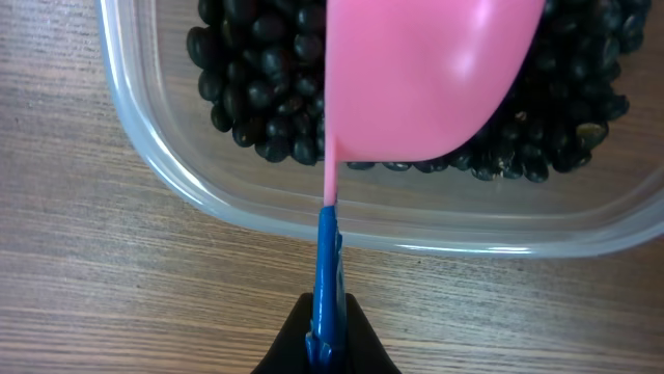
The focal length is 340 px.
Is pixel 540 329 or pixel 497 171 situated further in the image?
pixel 540 329

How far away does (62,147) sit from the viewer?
0.15 metres

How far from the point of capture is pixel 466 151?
0.12m

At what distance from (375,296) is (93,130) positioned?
161mm

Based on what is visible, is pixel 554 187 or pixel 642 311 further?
pixel 642 311

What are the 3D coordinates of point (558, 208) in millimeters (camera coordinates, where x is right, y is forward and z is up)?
(118, 171, -11)

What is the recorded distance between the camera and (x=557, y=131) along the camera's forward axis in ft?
0.37

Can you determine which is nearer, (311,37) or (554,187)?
(311,37)

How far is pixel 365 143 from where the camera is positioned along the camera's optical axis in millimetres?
92

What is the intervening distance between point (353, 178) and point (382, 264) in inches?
2.01

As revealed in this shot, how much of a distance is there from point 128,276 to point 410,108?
6.69 inches

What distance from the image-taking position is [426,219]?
0.558 feet

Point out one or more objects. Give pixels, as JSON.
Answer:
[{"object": "clear tub", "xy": [208, 197]}, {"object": "pink scoop", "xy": [415, 83]}]

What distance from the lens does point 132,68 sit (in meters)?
0.08

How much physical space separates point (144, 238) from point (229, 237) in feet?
0.14

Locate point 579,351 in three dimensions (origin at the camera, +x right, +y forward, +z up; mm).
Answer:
(153, 203, -101)

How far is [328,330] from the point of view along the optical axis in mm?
68

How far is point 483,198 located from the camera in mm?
168
